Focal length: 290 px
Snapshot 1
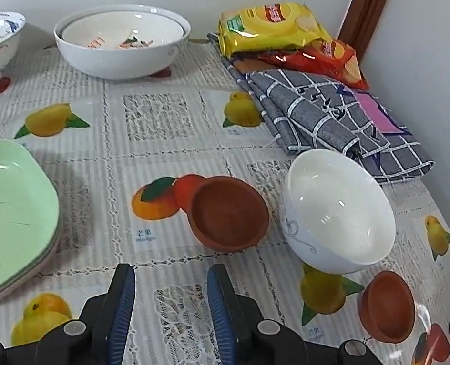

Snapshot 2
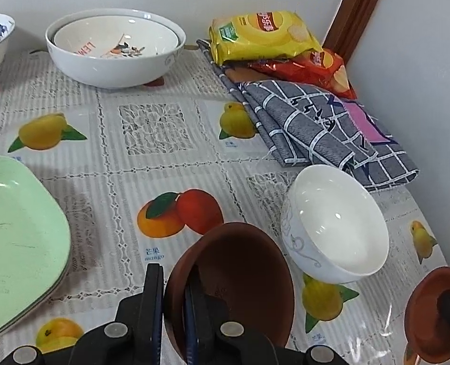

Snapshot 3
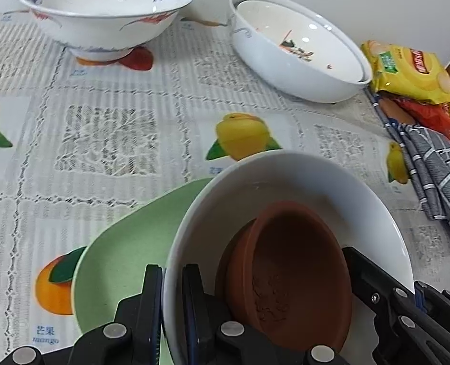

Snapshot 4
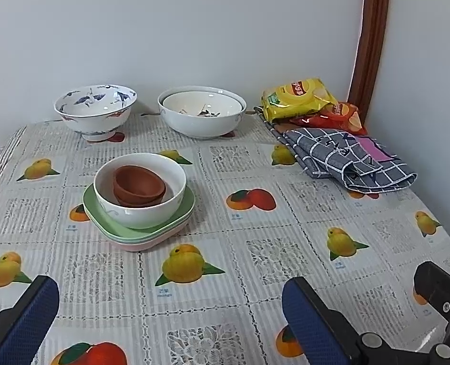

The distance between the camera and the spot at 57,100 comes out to 54 centimeters.
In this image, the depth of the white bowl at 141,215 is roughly 33 centimeters.
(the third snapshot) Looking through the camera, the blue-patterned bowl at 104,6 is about 29 centimeters away.
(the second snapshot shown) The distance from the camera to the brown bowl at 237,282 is 13 centimeters.
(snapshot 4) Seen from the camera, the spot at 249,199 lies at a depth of 48 centimeters.
